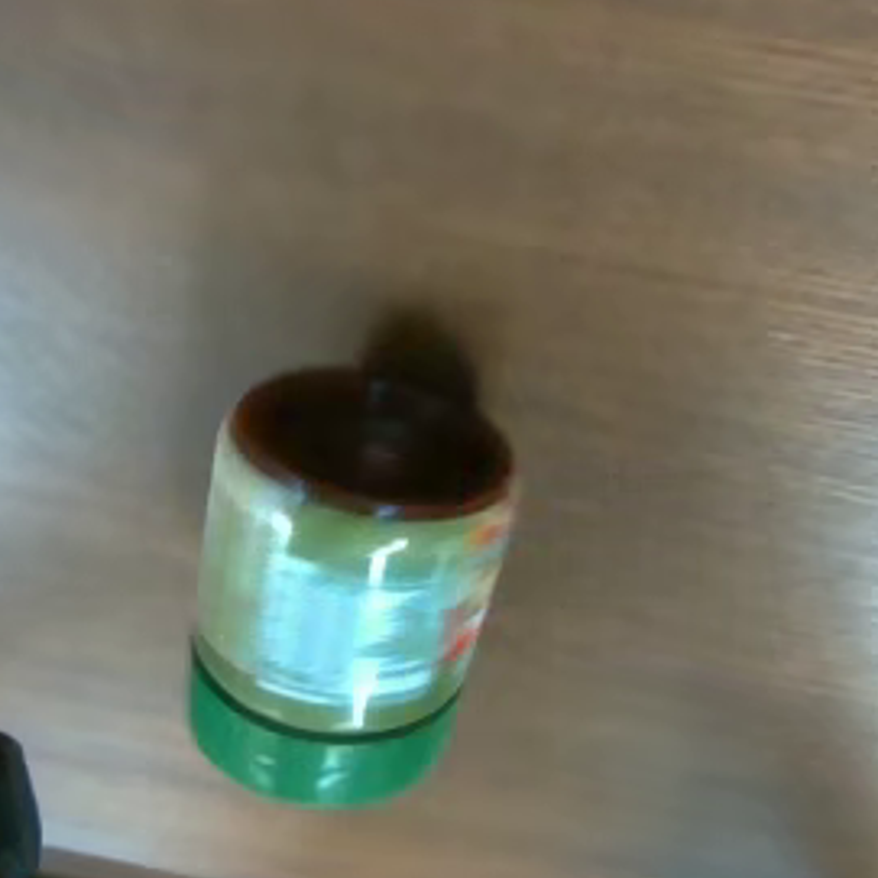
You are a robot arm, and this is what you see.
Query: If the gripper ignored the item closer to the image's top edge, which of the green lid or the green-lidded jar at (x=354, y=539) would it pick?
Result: the green lid
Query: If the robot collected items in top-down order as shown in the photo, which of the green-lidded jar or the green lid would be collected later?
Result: the green lid
